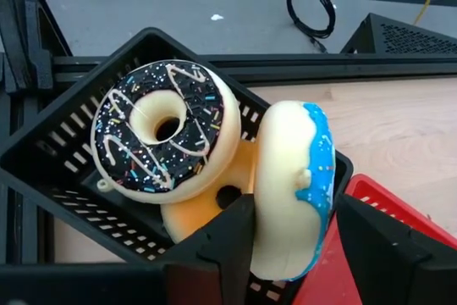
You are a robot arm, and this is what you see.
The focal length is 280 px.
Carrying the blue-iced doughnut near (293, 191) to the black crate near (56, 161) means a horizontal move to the left in the frame.
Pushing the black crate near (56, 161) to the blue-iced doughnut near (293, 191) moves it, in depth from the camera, closer
